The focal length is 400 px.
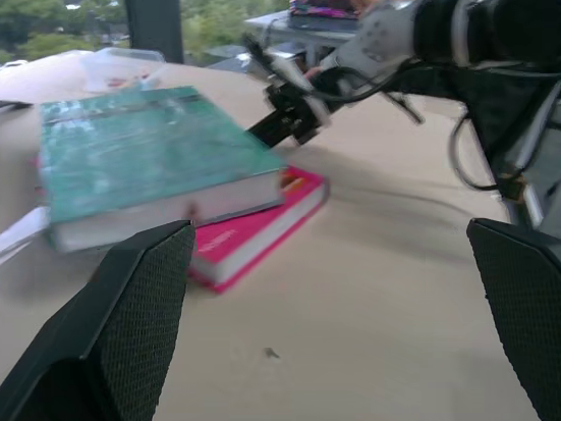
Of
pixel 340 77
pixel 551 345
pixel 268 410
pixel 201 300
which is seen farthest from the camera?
pixel 340 77

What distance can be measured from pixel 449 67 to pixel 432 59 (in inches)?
0.65

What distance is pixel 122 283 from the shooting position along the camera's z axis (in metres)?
0.07

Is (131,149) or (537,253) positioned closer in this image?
(537,253)

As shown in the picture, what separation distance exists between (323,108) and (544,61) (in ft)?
0.60

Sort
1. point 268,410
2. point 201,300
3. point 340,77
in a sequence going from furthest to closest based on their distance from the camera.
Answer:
point 340,77
point 201,300
point 268,410

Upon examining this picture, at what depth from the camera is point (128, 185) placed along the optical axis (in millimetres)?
286

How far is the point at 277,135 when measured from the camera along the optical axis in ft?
1.30

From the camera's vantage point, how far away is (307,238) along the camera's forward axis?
33.1 centimetres

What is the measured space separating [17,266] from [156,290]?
10.44 inches

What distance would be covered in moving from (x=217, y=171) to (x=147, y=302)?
23.5 cm

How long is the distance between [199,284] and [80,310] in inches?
8.71

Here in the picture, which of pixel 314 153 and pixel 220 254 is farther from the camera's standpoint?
pixel 314 153

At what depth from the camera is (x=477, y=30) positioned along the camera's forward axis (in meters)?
0.30

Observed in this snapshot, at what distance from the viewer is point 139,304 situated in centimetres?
7.1

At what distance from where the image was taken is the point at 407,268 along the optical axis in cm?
30.1

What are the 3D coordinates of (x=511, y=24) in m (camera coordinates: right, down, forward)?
(0.166, -0.134, 0.277)

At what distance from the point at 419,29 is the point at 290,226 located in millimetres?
199

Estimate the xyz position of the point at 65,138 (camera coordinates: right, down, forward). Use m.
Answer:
(-0.186, -0.063, 0.351)

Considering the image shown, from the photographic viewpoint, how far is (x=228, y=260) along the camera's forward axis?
0.27 metres

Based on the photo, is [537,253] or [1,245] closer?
[537,253]

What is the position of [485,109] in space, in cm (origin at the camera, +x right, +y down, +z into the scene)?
(42.6, -21.0, 81.0)

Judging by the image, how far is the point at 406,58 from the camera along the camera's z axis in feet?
1.16
